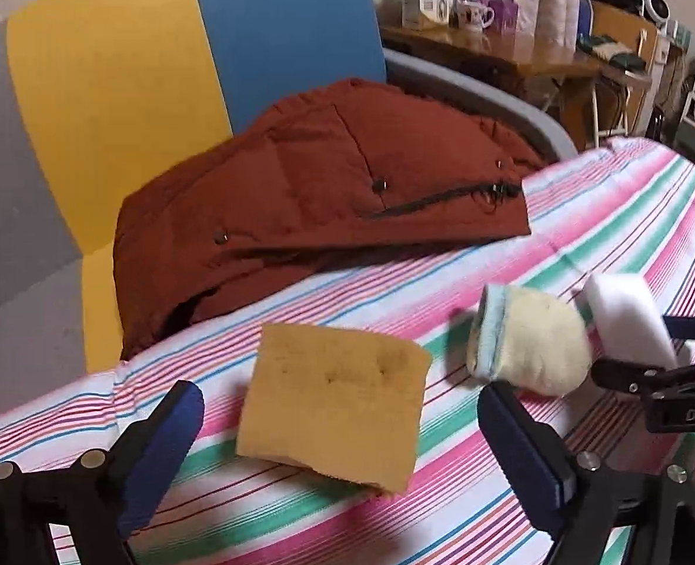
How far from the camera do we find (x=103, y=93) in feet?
1.525

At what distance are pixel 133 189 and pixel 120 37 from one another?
298 mm

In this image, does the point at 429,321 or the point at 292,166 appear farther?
the point at 292,166

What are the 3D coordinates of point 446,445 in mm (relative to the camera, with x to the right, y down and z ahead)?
(54, 89, 178)

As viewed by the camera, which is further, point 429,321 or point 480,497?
point 429,321

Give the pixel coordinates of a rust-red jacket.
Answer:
(324, 199)

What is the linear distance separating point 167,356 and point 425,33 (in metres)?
1.023

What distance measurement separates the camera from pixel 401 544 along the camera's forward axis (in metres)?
0.143

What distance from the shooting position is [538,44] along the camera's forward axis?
2.756 ft

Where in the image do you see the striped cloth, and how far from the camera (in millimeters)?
(289, 545), 143 millimeters

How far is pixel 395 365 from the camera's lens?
5.35 inches

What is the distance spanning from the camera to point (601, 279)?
0.222 meters

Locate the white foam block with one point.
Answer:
[627,319]

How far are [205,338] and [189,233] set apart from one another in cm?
9.7

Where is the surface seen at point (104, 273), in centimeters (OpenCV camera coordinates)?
(-44.3, -1.5, 55.2)

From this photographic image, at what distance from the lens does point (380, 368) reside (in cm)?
13.4

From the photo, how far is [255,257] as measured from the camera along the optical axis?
249 mm

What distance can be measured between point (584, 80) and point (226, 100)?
106.3 centimetres

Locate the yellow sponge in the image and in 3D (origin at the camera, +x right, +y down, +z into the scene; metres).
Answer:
[333,407], at (-0.005, 0.045, 0.124)

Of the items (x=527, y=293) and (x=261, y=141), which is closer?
(x=527, y=293)

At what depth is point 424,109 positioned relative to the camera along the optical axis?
0.293m
